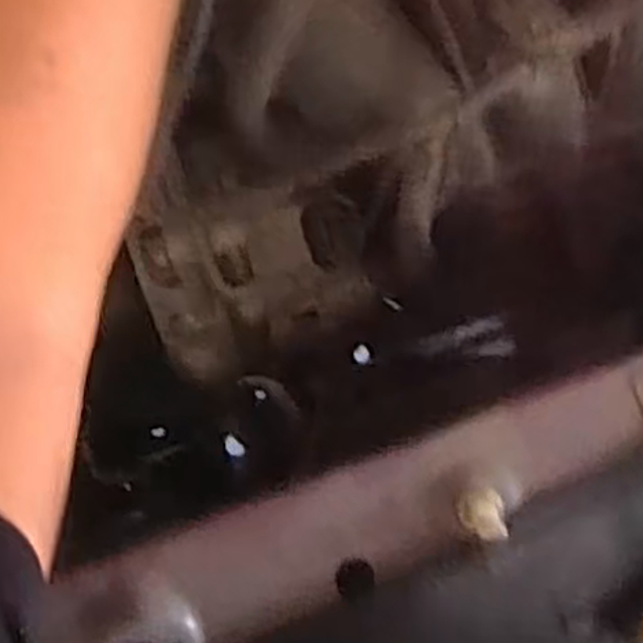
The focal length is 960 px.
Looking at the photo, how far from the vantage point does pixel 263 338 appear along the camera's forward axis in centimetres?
49.3

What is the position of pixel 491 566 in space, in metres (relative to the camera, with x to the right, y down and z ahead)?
(0.068, 0.098, 0.380)

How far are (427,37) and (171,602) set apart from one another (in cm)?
26.2

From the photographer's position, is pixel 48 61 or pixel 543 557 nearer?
pixel 48 61

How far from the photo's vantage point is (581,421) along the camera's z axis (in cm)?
38.2

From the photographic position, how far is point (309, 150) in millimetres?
447

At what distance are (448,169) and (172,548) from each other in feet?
0.701

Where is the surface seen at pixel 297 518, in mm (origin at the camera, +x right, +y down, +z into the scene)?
(-9, 77, 370)

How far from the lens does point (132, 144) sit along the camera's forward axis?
0.316 metres

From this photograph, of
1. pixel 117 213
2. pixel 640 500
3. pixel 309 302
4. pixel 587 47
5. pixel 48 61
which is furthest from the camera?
pixel 309 302

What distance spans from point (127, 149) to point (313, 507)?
5.99 inches

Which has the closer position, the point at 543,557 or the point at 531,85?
the point at 543,557

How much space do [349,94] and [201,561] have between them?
0.703ft

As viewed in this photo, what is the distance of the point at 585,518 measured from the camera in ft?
1.249

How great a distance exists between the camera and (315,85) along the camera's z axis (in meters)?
0.435

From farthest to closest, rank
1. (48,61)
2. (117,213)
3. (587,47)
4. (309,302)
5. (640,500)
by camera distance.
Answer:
(309,302)
(587,47)
(640,500)
(117,213)
(48,61)

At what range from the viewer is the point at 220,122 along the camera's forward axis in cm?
43.9

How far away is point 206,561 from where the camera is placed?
1.186 ft

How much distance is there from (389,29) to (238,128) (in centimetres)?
7.8

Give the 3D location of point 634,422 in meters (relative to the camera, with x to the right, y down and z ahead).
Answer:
(0.123, 0.040, 0.380)

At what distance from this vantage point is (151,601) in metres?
0.353

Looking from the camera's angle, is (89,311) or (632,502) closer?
(89,311)

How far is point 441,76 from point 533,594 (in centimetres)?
22.6
